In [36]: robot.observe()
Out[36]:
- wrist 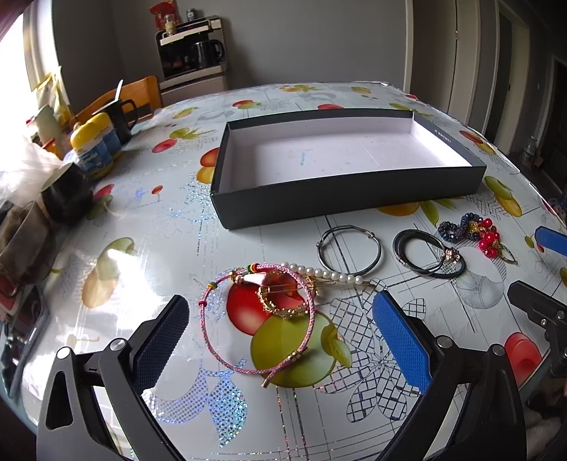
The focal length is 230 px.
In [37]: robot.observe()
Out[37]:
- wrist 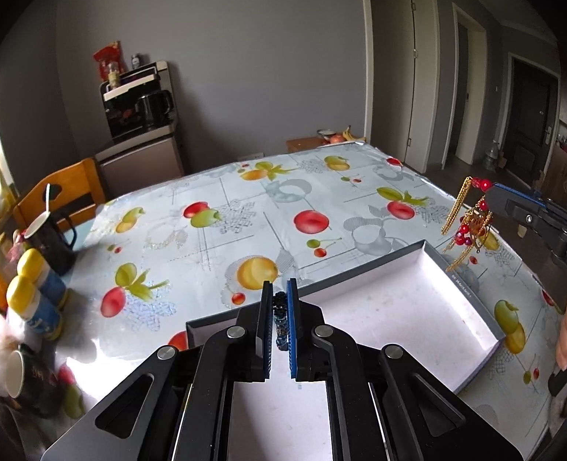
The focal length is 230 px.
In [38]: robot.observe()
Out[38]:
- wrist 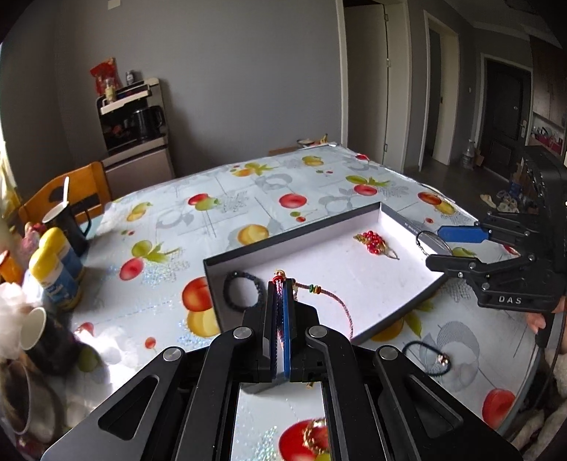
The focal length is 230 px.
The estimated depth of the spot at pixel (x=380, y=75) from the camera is 70.1 in.
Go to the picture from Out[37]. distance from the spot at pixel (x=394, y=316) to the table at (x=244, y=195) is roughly 13.1 in
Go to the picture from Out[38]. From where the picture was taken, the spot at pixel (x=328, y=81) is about 54.6 in away.
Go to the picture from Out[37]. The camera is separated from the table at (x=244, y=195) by 16.9 in.
